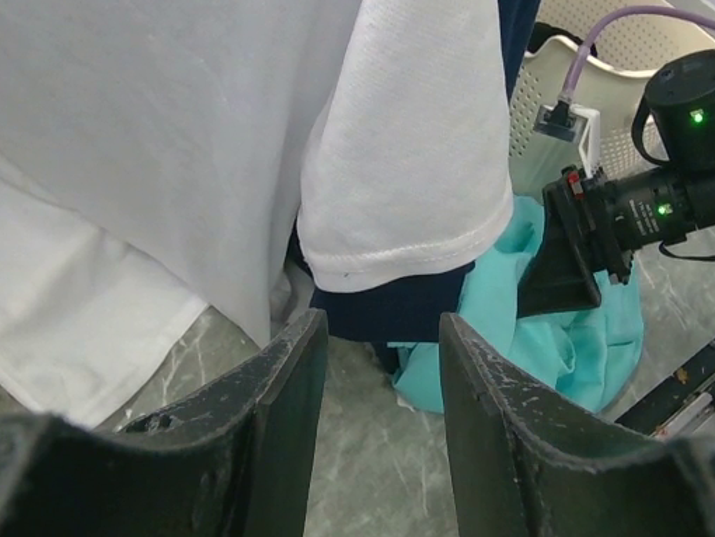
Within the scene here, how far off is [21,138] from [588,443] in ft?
1.271

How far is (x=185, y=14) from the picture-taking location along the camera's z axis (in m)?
0.222

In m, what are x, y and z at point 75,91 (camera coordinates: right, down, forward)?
(-0.150, -0.094, 0.295)

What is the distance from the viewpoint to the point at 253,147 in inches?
9.84

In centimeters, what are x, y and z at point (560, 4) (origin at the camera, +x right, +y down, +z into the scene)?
(28.7, -37.4, 74.8)

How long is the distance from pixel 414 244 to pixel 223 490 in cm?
16.1

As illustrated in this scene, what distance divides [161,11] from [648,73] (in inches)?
16.69

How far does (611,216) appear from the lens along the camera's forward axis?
1.330ft

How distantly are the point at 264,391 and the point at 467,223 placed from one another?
0.467 feet

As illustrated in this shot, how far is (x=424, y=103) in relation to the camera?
19.0cm

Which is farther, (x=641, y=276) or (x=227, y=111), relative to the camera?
(x=641, y=276)

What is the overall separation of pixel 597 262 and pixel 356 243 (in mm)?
267

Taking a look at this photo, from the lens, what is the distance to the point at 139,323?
0.455m

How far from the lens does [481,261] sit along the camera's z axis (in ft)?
1.313

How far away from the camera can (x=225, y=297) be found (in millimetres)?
403

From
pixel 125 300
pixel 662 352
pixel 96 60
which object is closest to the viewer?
pixel 96 60

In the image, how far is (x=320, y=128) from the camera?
0.223m

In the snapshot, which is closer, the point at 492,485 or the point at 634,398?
the point at 492,485

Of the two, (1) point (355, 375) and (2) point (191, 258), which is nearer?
(2) point (191, 258)

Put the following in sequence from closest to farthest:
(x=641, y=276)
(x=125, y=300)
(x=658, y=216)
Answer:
(x=658, y=216) → (x=125, y=300) → (x=641, y=276)

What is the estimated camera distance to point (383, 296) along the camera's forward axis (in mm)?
248

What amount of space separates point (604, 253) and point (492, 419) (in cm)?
36.8

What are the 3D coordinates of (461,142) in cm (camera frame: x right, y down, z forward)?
(3.8, -4.6, 19.9)
